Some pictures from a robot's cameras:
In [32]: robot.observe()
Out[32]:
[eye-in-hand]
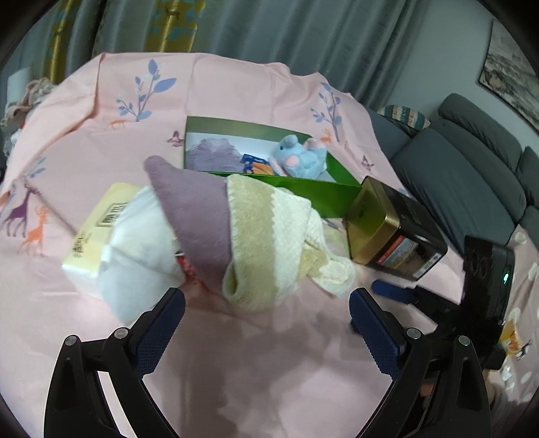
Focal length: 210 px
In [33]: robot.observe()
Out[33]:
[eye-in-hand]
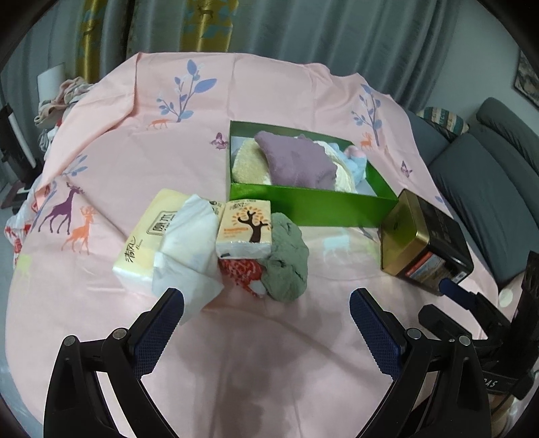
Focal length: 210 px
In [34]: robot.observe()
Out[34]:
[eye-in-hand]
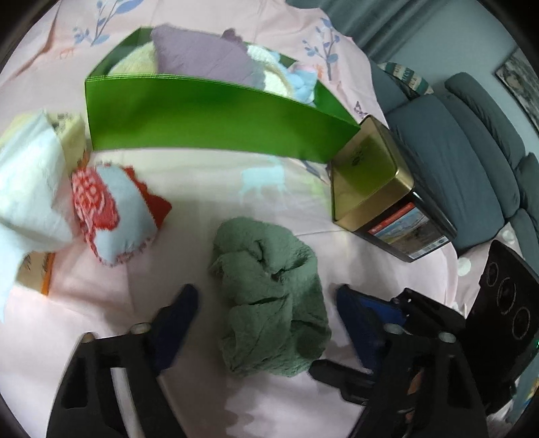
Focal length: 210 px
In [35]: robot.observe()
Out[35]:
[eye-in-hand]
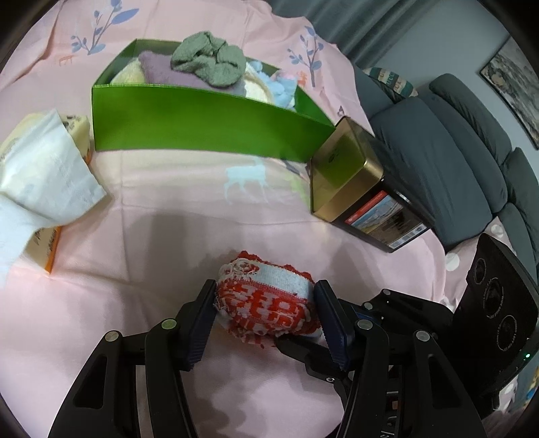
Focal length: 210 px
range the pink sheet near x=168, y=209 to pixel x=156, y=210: 1 cm.
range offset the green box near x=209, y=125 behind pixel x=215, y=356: 6 cm.
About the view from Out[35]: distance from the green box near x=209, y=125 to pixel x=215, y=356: 19 cm.
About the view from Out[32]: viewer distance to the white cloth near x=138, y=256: 14 cm.
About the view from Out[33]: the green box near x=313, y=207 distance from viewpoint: 27 cm.
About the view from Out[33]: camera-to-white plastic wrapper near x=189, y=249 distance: 18 cm.
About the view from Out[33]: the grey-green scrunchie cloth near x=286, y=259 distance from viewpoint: 20 cm.
